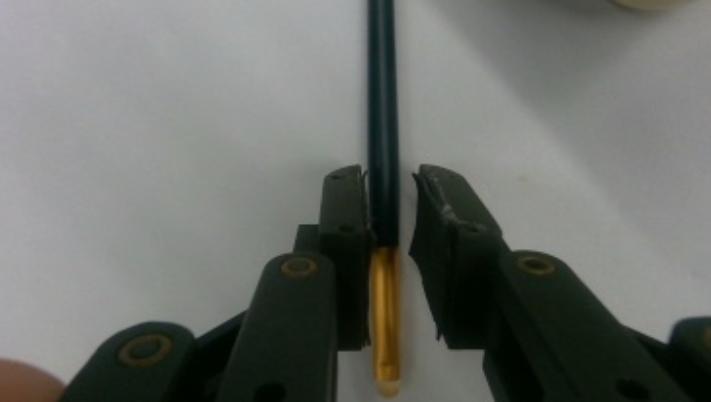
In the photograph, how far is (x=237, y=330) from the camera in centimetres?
6.9

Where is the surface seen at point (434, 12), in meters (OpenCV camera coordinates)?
(0.020, -0.049, 0.111)

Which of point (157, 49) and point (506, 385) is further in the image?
point (157, 49)

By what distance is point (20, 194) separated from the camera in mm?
118

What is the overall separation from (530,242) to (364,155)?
1.95 inches

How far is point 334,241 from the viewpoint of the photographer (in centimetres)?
7.6

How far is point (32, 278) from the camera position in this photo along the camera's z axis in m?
0.118

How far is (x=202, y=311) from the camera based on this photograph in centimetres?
11.6

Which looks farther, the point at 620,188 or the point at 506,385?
the point at 620,188

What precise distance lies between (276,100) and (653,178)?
0.101 meters

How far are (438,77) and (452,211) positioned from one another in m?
0.047

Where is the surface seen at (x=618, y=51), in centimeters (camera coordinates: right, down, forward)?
(6.8, -3.8, 10.9)

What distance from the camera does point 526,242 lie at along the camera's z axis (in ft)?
0.365

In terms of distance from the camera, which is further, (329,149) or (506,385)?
(329,149)

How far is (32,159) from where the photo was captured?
0.117 metres

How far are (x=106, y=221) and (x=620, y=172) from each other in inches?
5.44

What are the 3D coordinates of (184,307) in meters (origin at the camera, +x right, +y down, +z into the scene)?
(-0.047, 0.029, 0.116)

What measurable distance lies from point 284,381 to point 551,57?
102 millimetres

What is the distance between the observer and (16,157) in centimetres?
11.8

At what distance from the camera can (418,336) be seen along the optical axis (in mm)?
113

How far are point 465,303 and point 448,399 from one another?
51 mm
